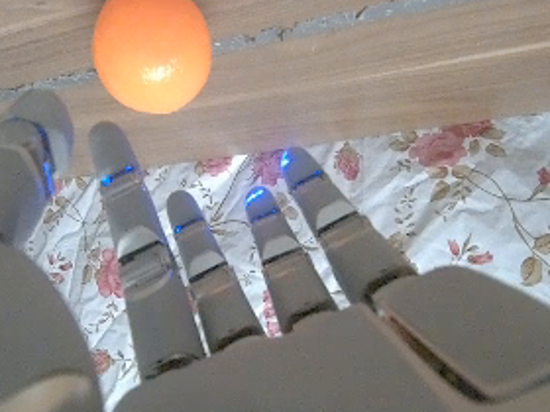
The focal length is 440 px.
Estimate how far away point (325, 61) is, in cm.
37.9
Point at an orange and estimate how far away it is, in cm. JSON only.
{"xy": [150, 42], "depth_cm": 25.3}
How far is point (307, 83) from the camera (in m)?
0.417
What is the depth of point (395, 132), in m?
0.546
